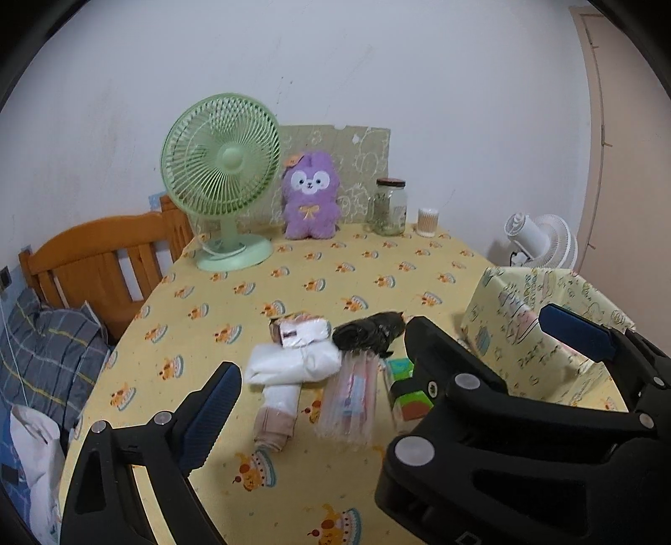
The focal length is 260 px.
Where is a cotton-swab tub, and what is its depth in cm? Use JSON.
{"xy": [428, 222], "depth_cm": 62.3}
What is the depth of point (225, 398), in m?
0.09
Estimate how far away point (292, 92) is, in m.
0.50
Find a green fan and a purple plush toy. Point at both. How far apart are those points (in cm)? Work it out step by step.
Green fan: pixel (220, 176), depth ≈ 33.7 cm
Purple plush toy: pixel (310, 197), depth ≈ 55.8 cm
Offset across the image ≈ 12.4 cm
Depth offset = 55.8 − 33.7 = 22.1 cm
Total distance = √(offset across the image² + depth offset²) = √(12.4² + 22.1²) = 25.3 cm
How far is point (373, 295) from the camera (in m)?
0.39
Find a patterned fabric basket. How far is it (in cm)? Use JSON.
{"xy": [516, 302], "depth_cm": 20.0}
